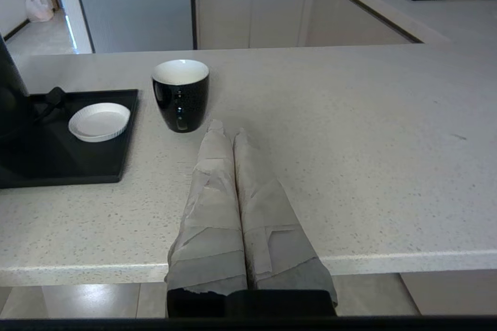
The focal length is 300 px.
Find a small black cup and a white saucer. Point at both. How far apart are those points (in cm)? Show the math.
Small black cup: at (179, 76), depth ~ 50.4 cm
White saucer: at (97, 123), depth ~ 51.2 cm
Gap across the image ~ 16.0 cm
Depth gap = 51.2 - 50.4 = 0.8 cm
Distance = sqrt(gap across the image**2 + depth gap**2) = sqrt(16.0**2 + 0.8**2) = 16.0 cm
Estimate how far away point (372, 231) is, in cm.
36.7
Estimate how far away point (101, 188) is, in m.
0.411
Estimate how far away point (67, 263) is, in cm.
33.8
